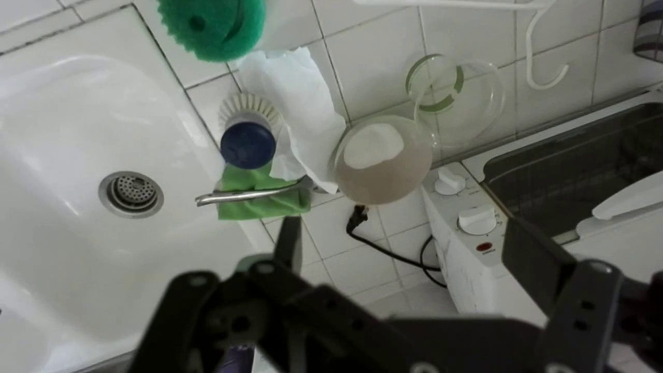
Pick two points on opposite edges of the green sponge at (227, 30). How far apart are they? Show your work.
Actual span ≈ 8.9 cm
Edges: (168, 30), (261, 30)
Span in pixels = 261 - 168 = 93 px
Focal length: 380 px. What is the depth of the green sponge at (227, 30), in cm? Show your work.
Distance from the camera = focal length · actual span / span in pixels = 380 · 8.9 / 93 = 36.4 cm
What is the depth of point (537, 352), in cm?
7.4
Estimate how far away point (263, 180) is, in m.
0.508
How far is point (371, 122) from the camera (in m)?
0.461
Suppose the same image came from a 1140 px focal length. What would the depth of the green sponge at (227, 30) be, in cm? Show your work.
Distance from the camera = focal length · actual span / span in pixels = 1140 · 8.9 / 93 = 109.1 cm
